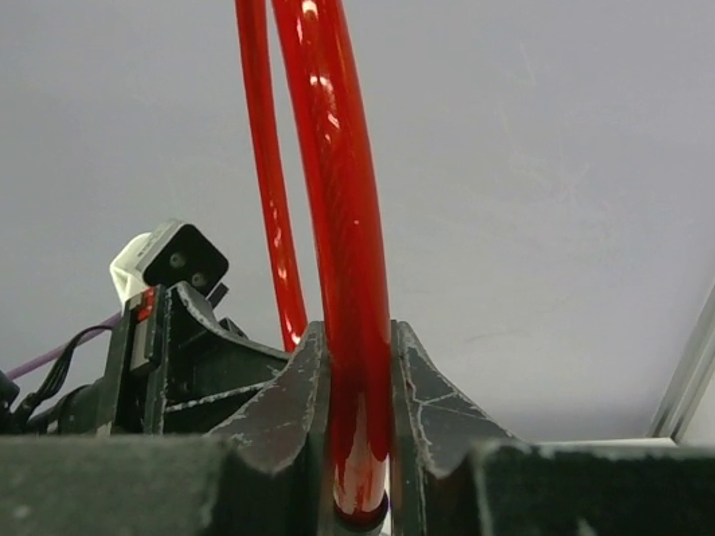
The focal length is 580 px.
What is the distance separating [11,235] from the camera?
557mm

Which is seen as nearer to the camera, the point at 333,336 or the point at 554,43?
the point at 333,336

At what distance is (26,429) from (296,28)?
250 mm

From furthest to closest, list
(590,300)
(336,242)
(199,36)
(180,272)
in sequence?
1. (590,300)
2. (199,36)
3. (180,272)
4. (336,242)

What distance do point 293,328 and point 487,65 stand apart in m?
0.395

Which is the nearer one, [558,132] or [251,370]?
[251,370]

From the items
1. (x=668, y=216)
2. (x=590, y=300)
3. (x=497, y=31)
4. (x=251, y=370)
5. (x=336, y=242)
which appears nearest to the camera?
(x=336, y=242)

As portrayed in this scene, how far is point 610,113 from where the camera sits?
0.584 meters

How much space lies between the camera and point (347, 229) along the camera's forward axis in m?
0.104

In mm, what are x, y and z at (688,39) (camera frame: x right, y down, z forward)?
(325, -224, 557)

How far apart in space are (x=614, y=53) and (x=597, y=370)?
40.2cm

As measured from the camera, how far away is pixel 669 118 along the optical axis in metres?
0.595

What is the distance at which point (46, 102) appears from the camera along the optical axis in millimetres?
504

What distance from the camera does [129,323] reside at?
10.46 inches

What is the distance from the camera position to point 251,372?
24.1cm

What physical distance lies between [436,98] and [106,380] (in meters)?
0.411

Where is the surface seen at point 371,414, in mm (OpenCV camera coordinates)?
(3, 29, 117)

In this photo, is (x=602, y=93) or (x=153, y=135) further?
(x=602, y=93)

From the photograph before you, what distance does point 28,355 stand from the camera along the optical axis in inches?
24.44

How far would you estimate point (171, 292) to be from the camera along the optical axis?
28.0cm

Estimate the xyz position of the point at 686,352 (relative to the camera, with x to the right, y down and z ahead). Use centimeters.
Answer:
(43.7, 11.3, 75.9)

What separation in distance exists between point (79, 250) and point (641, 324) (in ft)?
2.157

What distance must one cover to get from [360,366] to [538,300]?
0.612 m
